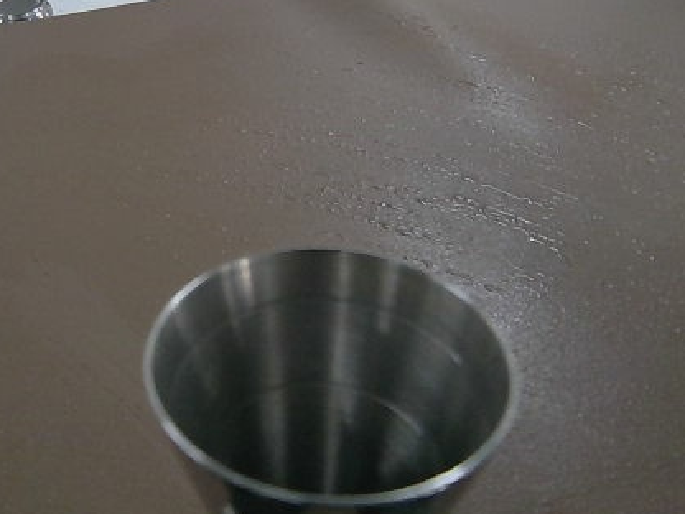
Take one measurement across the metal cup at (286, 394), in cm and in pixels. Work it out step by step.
Physical span ~ 7.2 cm
Opposite edges: (149, 394), (512, 394)
Apparent span = 512 - 149 = 363 px
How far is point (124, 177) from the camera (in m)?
0.361
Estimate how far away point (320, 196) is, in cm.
34.5
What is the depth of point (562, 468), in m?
0.234
